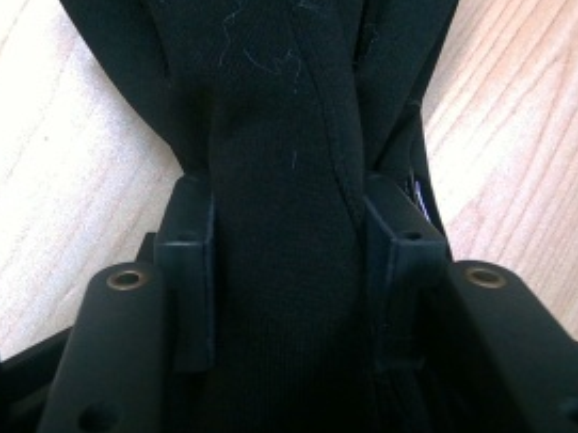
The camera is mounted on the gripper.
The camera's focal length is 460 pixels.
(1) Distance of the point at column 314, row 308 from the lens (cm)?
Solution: The point at column 314, row 308 sits about 8.6 cm away.
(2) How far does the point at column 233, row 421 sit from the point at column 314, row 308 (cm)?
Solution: About 2.7 cm.
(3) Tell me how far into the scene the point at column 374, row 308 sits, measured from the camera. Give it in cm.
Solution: The camera is 8.7 cm from the point at column 374, row 308.
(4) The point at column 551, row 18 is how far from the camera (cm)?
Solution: About 13.9 cm.
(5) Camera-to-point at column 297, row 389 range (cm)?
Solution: Looks like 8.6 cm.
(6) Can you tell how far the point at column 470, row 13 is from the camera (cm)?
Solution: Roughly 13.5 cm.
